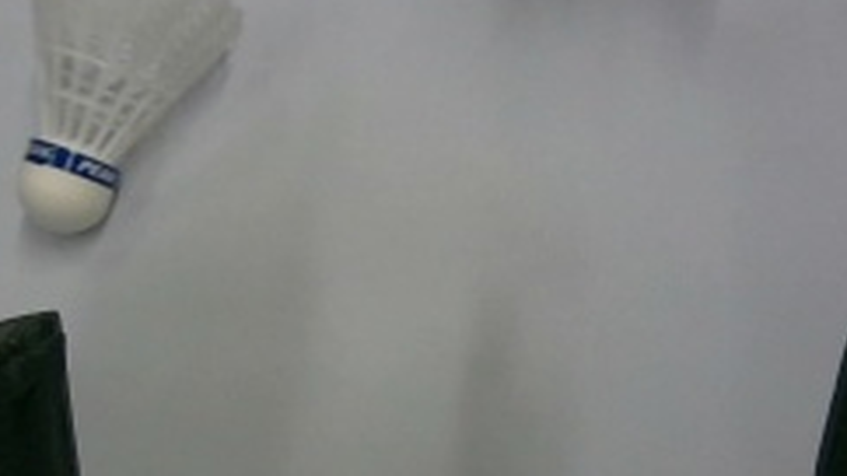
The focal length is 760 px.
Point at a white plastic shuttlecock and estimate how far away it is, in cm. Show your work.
Position in the image: (134, 19)
Edges: (36, 71), (204, 76)
Size in the image = sqrt((204 - 36)**2 + (76 - 71)**2) = 168 px
Real size ~ 4.7 cm
Distance = focal length * real size / size in the image = 760 * 4.7 / 168 = 21.3 cm
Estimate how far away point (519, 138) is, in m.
0.23
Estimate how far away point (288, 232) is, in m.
0.22
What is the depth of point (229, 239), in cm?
22.5
